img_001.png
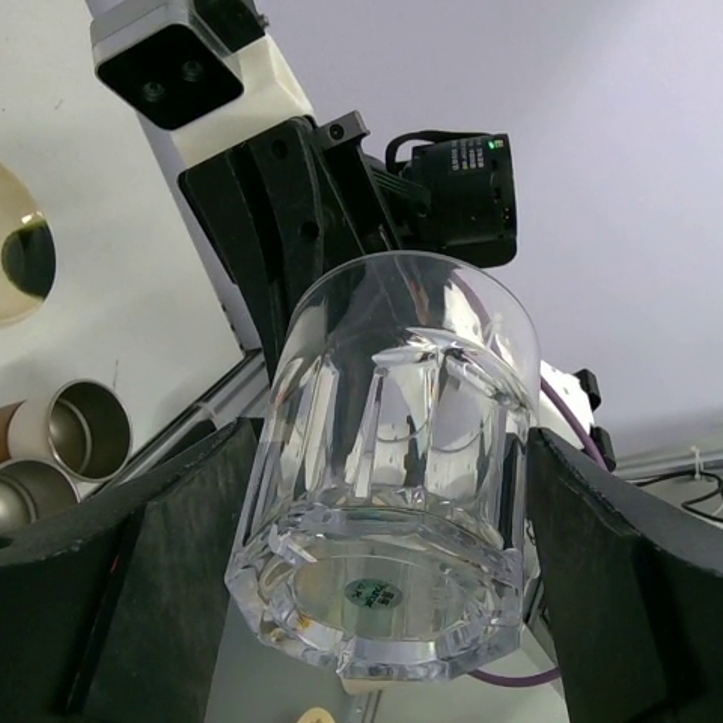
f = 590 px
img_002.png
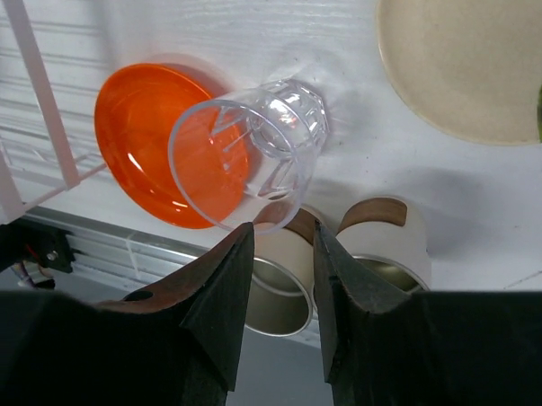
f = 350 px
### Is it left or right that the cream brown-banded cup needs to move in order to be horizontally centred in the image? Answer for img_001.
right

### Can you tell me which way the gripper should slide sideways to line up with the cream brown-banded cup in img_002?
right

